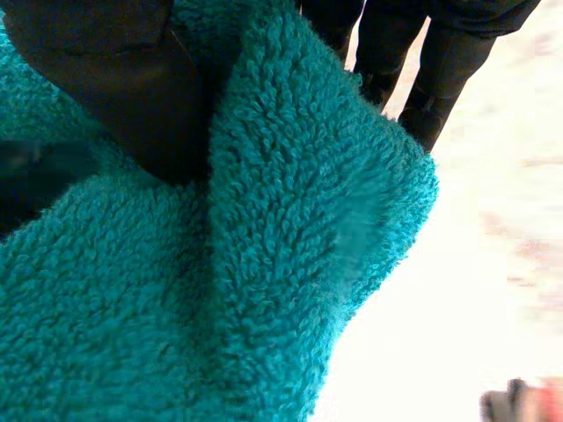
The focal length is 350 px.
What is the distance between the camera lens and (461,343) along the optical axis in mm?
512

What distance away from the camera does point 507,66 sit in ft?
1.702

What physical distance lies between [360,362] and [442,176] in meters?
0.372

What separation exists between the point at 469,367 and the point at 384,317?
0.148 metres

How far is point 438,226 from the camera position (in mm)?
585

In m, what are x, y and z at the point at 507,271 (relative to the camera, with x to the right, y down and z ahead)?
(0.366, 0.101, 0.550)

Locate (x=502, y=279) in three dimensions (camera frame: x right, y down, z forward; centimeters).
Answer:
(36.2, 11.5, 55.4)

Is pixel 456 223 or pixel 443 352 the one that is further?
pixel 456 223

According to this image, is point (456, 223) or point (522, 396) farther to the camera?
point (456, 223)

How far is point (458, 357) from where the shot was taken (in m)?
0.463

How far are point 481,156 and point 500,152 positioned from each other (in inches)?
1.00

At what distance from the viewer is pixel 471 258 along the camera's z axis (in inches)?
22.42

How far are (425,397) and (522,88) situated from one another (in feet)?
1.518

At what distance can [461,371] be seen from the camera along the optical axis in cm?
43.4

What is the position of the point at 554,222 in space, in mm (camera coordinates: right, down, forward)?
(416, 22, 516)

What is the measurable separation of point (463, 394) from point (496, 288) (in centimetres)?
24.0

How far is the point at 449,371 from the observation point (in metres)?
0.413

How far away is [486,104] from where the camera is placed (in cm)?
53.6

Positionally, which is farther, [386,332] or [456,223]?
[456,223]

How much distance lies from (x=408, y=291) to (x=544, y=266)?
0.206 metres

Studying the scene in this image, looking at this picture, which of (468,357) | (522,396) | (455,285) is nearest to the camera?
(522,396)

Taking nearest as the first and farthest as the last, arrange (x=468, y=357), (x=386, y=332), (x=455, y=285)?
(x=386, y=332) → (x=468, y=357) → (x=455, y=285)

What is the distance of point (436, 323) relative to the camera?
0.522 metres
